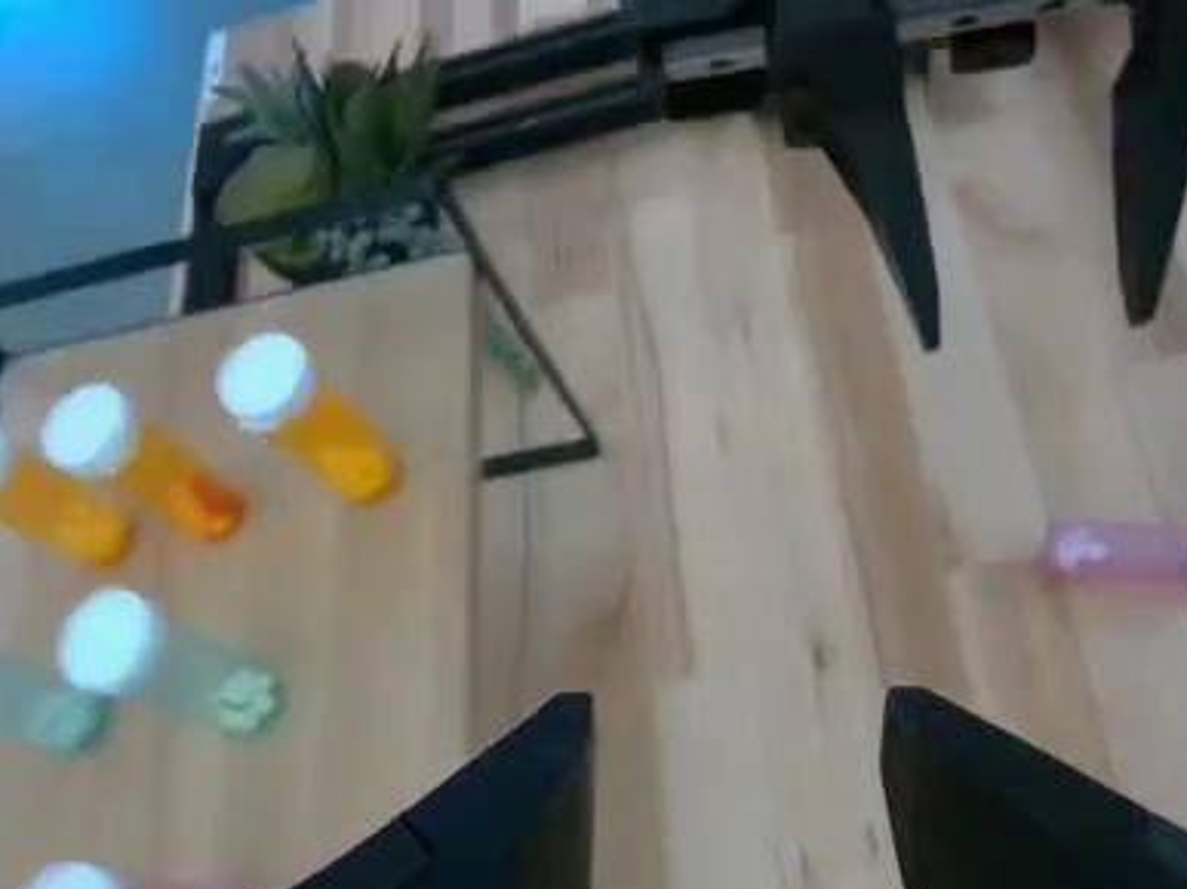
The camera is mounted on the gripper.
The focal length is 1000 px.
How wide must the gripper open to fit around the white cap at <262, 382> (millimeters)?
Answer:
26 millimeters.
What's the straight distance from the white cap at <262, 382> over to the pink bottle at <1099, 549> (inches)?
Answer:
12.6 inches.
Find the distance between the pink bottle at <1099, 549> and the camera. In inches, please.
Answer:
15.9 inches.
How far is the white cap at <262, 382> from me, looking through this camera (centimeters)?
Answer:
26.7 centimeters.
